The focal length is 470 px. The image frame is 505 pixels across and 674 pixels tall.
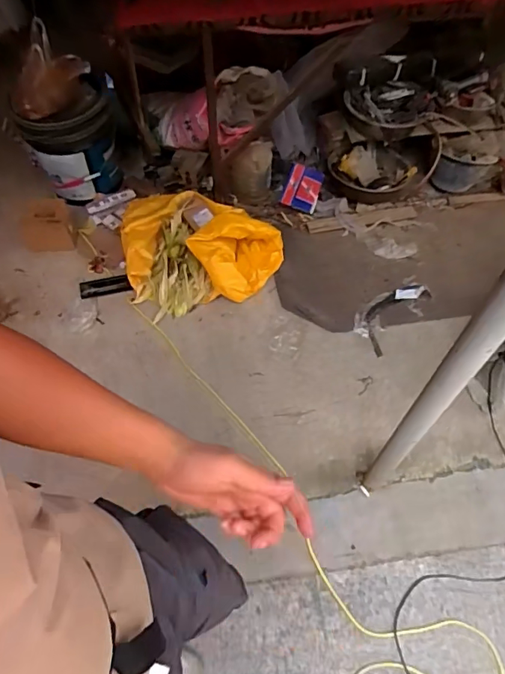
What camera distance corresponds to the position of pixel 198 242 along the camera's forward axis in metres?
1.717

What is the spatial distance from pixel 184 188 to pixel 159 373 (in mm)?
820

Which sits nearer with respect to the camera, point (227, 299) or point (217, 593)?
point (217, 593)

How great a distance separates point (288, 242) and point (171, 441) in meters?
1.521

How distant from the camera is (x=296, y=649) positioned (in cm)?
127.7

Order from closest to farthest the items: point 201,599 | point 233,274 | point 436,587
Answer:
point 201,599, point 436,587, point 233,274

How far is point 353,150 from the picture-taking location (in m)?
1.899

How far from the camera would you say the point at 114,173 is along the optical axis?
2.010 metres

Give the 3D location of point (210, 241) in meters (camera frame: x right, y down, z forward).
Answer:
(-0.153, -0.351, 1.718)

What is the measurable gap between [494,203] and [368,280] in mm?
720

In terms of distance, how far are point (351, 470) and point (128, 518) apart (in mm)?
920

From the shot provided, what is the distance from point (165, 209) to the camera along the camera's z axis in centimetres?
186.8

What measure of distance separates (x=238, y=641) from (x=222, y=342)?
930mm

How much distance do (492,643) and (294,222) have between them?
155.6 centimetres

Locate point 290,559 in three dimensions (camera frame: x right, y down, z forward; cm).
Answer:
(11.0, 65.1, 137.6)

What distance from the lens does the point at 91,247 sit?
1.949 m

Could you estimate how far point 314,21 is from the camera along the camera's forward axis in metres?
1.375

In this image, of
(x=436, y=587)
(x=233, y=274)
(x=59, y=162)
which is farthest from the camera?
(x=59, y=162)

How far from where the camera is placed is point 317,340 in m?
1.706

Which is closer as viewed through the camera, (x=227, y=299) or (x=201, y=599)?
(x=201, y=599)

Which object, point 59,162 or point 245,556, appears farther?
point 59,162

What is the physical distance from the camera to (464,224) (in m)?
1.971

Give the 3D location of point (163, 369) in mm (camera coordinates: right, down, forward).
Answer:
(-315, 113, 1656)
